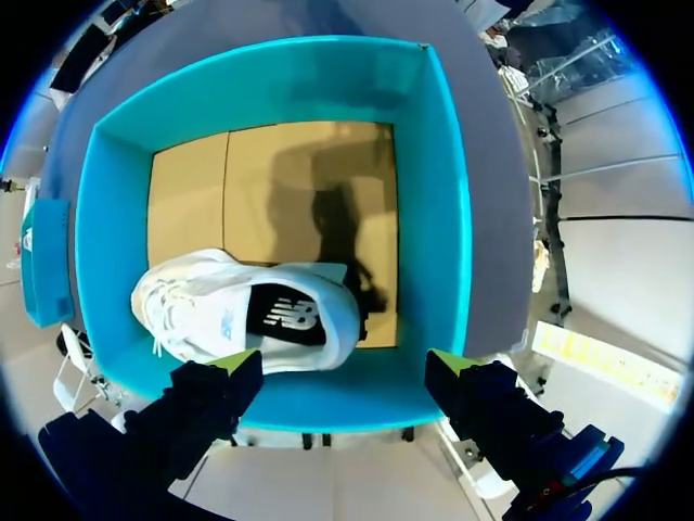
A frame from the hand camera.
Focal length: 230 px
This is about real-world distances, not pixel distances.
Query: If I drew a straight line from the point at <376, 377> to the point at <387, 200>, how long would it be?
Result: 19.2 cm
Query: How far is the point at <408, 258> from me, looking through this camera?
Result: That's 23.0 cm.
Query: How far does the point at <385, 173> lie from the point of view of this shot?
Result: 25.3 cm or so.
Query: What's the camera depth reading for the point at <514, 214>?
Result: I'd estimate 27.0 cm.
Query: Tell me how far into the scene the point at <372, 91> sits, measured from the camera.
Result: Roughly 18.2 cm.
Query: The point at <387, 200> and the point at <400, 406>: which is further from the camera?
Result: The point at <387, 200>, by depth.
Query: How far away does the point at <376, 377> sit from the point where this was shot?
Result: 20.3 cm from the camera.
